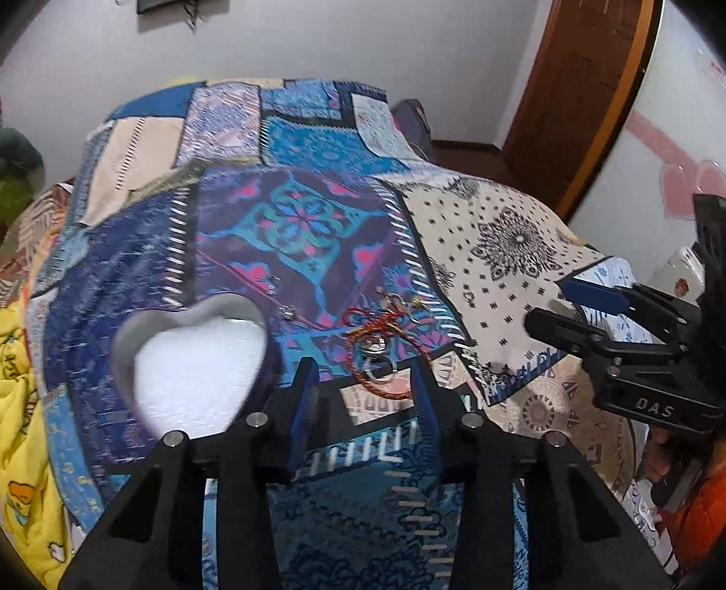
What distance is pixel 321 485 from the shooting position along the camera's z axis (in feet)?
0.41

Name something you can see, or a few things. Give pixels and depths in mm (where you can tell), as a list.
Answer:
- patchwork bedspread (294, 226): 231 mm
- wooden door (589, 85)
- yellow blanket (13, 413)
- purple heart-shaped box (195, 362): 133 mm

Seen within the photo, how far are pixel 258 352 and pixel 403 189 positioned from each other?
0.758ft

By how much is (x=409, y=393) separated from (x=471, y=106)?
2022 mm

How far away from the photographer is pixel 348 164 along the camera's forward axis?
0.48m

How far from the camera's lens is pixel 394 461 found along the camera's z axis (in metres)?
0.14

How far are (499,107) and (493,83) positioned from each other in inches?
9.26

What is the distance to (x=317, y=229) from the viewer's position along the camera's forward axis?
234 mm

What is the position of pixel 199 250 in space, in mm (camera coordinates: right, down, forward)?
(-133, -36, 206)

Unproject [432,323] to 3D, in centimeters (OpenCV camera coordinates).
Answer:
(5.5, 2.2, 22.2)

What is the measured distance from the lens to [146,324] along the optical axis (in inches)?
5.47

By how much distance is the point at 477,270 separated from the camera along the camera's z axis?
0.27m

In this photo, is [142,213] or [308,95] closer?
[142,213]

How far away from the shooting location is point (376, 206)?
0.27 meters

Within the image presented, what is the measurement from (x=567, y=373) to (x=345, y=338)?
0.573 feet

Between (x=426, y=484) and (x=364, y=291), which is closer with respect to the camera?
(x=426, y=484)

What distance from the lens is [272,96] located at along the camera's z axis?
528 millimetres

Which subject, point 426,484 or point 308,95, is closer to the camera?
point 426,484
